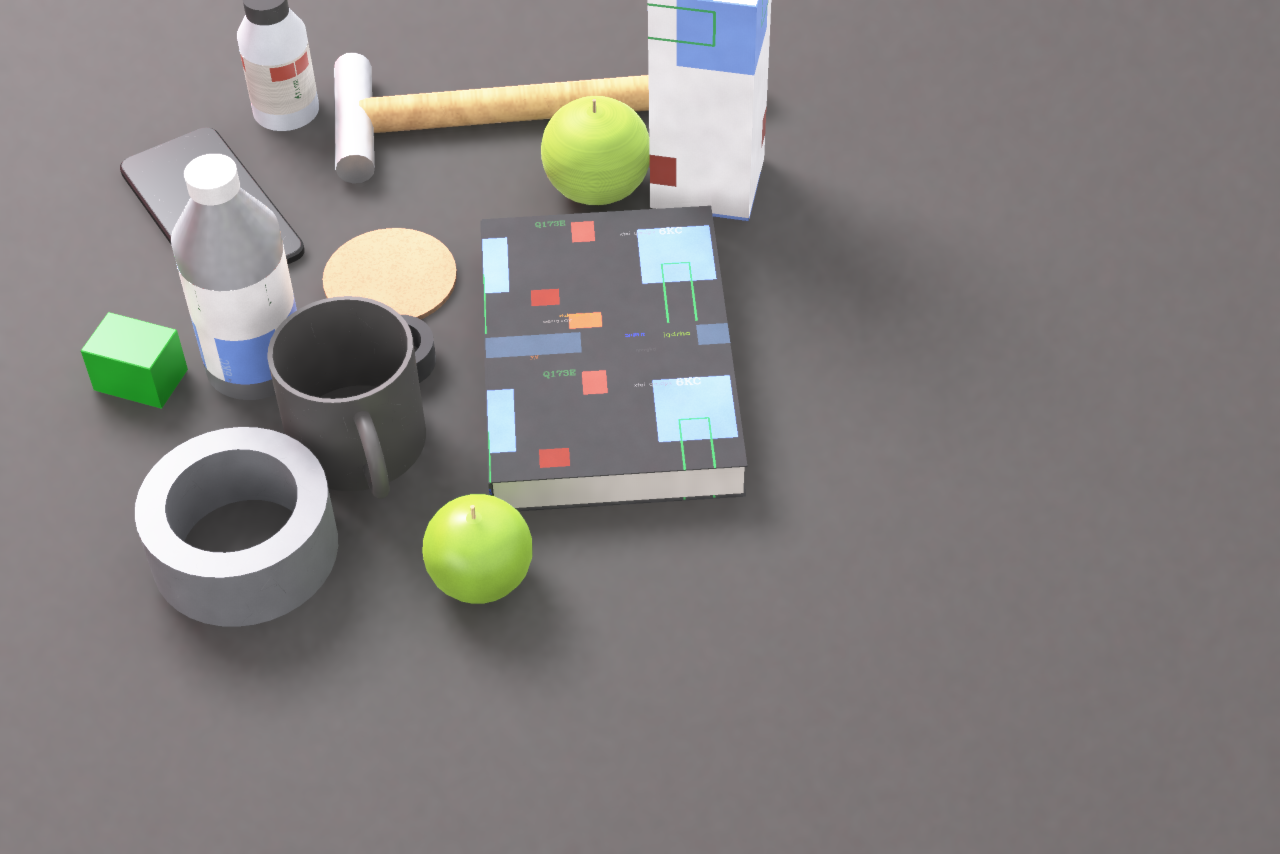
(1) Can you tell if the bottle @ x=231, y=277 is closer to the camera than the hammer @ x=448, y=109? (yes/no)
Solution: yes
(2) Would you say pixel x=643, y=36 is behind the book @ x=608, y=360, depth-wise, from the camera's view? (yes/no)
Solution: yes
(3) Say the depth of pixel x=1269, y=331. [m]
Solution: 1.28
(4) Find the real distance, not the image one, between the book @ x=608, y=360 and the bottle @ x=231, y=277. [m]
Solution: 0.23
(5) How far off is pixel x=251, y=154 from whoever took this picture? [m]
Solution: 1.41
